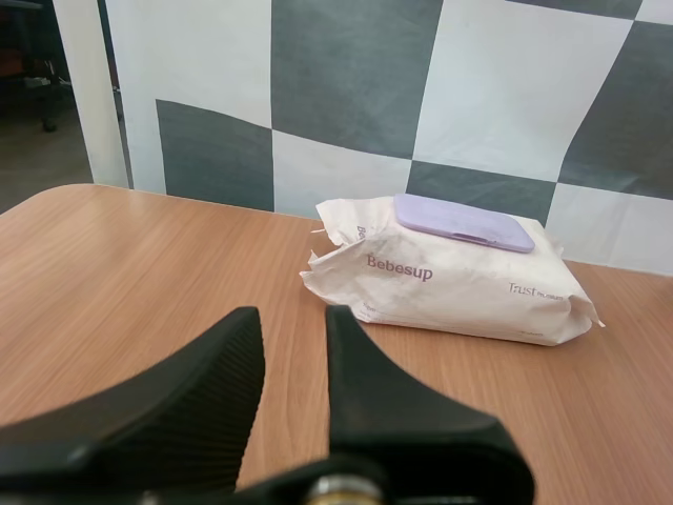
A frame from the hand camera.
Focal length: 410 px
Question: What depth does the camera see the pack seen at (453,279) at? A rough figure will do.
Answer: approximately 294 millimetres

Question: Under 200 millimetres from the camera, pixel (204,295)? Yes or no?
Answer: no

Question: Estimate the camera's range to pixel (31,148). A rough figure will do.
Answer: approximately 2161 millimetres

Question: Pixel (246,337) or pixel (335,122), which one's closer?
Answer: pixel (246,337)

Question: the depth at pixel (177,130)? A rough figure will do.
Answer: approximately 462 millimetres

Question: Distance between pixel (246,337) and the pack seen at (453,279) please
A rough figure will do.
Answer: approximately 213 millimetres

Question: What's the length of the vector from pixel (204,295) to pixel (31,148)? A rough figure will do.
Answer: approximately 2470 millimetres

